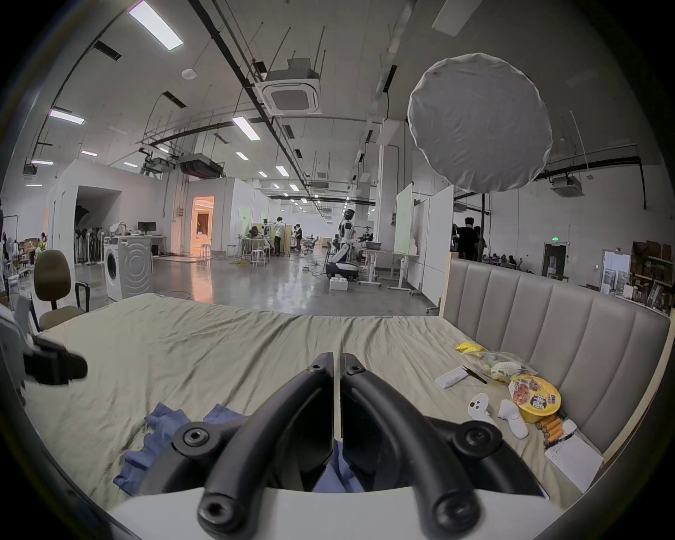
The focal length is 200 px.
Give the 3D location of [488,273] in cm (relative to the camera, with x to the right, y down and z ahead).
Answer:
(64.6, 1.4, 70.1)

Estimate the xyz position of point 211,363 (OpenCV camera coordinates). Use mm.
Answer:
(-393, 290, 497)

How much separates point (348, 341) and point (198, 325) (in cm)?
65.8

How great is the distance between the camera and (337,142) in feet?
20.589

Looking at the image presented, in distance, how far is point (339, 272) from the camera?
4.163m

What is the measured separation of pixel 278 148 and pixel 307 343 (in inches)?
293.63

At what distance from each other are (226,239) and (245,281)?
3581mm

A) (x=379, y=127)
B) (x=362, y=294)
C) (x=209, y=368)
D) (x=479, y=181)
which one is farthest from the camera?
(x=379, y=127)

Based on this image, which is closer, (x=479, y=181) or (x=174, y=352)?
(x=174, y=352)

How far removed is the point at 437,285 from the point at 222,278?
13.269 feet

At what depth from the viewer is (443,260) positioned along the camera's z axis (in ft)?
8.368

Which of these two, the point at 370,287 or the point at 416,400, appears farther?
the point at 370,287

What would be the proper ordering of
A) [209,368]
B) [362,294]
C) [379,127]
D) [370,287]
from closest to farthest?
[209,368]
[362,294]
[370,287]
[379,127]

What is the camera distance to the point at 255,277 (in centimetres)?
416.7

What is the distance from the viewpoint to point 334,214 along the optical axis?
6956 mm

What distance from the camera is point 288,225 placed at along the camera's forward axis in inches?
271.77

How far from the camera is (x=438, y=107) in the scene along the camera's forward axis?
0.723 metres

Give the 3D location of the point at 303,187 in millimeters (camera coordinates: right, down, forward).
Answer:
(-1331, -3216, 7229)

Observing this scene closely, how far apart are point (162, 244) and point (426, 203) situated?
8199 millimetres

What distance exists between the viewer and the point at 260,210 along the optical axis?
23.755 feet

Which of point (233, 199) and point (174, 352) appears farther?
point (233, 199)

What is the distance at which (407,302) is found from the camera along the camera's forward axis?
3036 millimetres

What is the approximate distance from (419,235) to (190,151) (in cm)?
790.1
